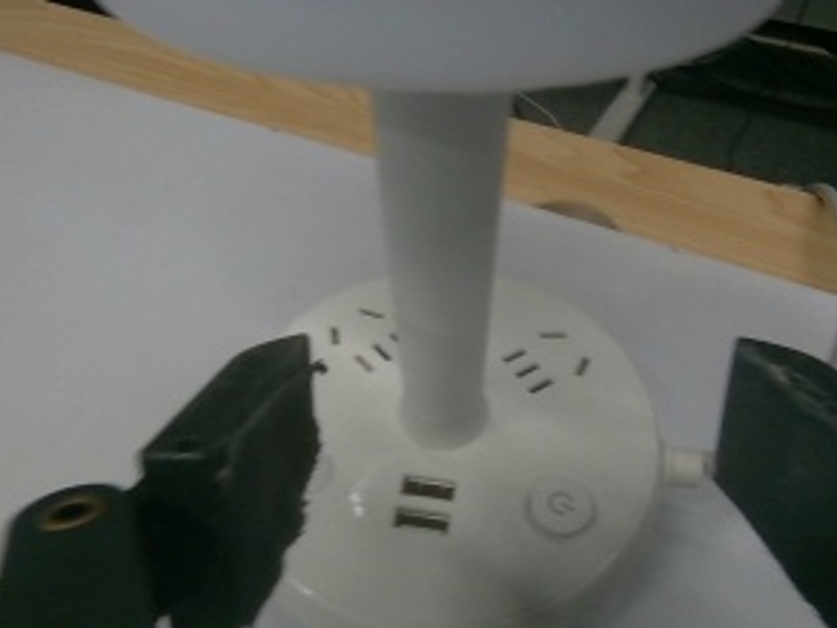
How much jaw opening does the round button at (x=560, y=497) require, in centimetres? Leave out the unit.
1.6
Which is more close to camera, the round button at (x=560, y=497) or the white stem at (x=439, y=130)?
white stem
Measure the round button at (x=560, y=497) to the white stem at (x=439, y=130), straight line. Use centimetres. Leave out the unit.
9.5
